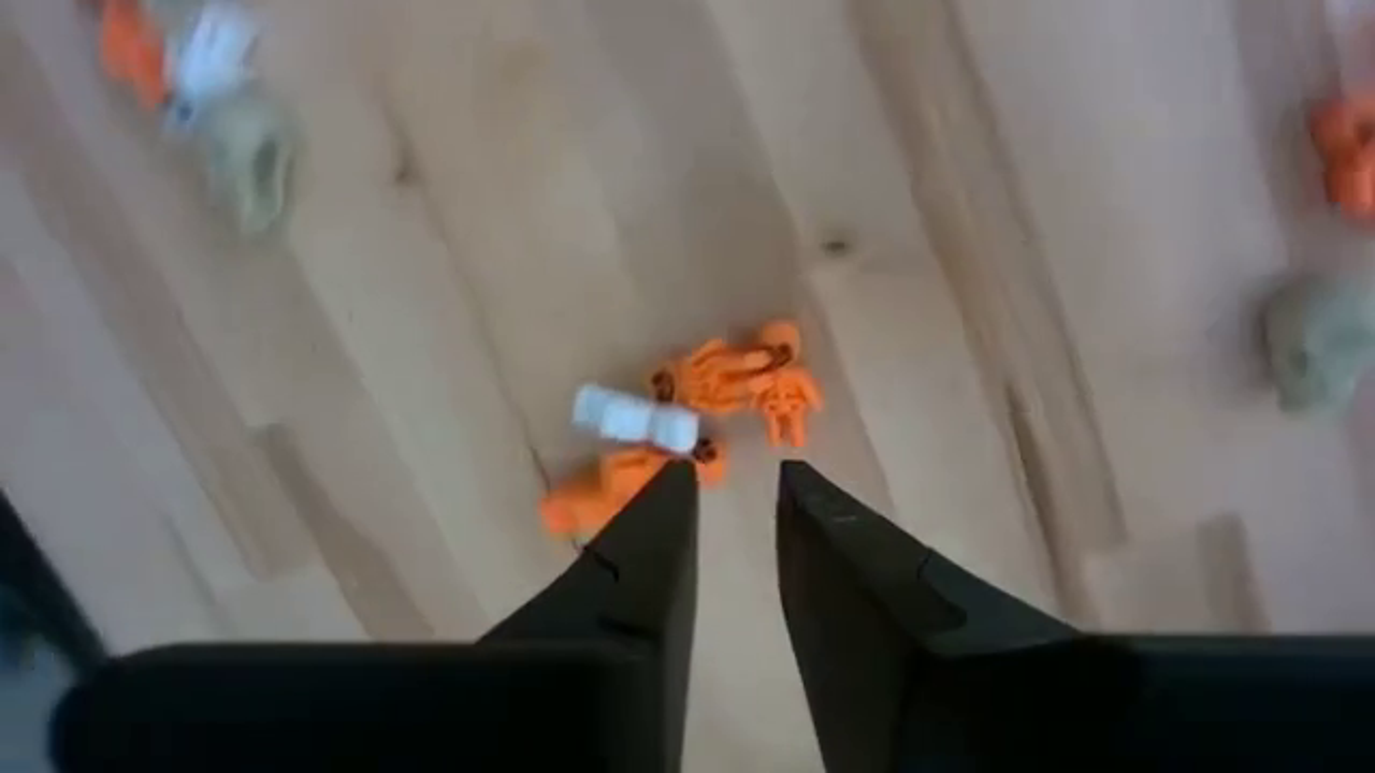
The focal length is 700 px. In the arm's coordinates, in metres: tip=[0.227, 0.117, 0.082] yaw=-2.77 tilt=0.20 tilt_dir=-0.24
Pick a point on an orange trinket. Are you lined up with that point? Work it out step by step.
Orange trinket: at (742, 383)
Going straight down, the gripper lands at: (774, 383)
Error right in the picture ≈ -0.008 m
Error up in the picture ≈ 0.000 m
Picture right, in the arm's axes = (cos(yaw), sin(yaw)) = (cos(-2.77), sin(-2.77)) = (-0.932, -0.363)
Picture up, in the arm's axes = (-sin(yaw), cos(yaw)) = (0.363, -0.932)
Move = error right * picture right + error up * picture up = -0.008 * (-0.932, -0.363) + 0.000 * (0.363, -0.932) = (0.007, 0.003) m
Goal = tip + move = (0.227, 0.117) + (0.007, 0.003) = (0.234, 0.120) m
Distance to move = sqrt(0.007^2 + 0.003^2) = 0.008 m
Lined up (within 0.02 m)? 0.008 < 0.02, so yes
